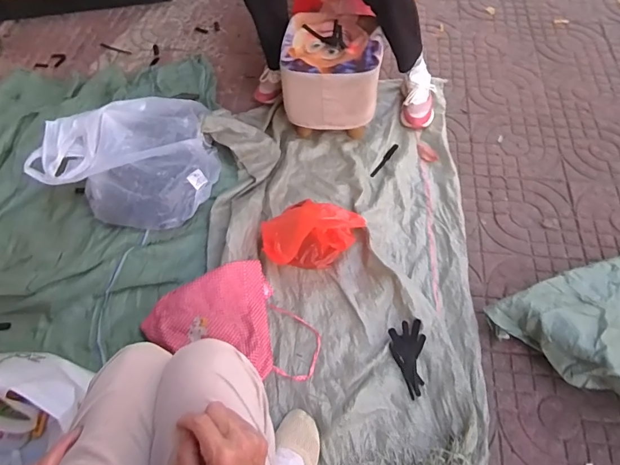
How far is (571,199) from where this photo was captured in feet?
3.536

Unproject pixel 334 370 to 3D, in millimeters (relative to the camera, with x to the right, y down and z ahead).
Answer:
(52, 291, 893)

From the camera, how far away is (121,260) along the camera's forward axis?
100.5cm

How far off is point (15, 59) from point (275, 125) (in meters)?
0.965

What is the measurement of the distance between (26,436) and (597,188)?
4.622 ft

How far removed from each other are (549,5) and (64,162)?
162.8cm

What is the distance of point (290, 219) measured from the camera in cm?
93.4

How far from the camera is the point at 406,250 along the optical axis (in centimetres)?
103.0

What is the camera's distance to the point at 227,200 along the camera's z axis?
108.9cm

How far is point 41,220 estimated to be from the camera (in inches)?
42.64

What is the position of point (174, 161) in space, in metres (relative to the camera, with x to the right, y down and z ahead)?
(-0.335, -0.175, 1.050)

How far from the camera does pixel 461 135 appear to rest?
1.211 m

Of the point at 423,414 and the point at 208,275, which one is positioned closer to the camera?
the point at 423,414

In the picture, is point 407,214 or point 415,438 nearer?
point 415,438

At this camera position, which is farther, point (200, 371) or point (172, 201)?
point (172, 201)

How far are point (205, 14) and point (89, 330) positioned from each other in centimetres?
117.0

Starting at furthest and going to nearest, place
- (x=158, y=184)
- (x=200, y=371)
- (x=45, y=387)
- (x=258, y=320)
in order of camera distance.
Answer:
(x=158, y=184) → (x=258, y=320) → (x=45, y=387) → (x=200, y=371)

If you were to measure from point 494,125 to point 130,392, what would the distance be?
3.773 feet

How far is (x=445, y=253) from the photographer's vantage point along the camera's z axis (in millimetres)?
1015

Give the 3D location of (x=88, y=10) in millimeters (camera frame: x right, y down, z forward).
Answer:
(-814, -815, 1553)

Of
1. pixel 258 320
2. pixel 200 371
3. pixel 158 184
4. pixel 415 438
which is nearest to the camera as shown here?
pixel 200 371

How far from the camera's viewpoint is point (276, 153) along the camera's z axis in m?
1.159

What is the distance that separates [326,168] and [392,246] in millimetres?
297
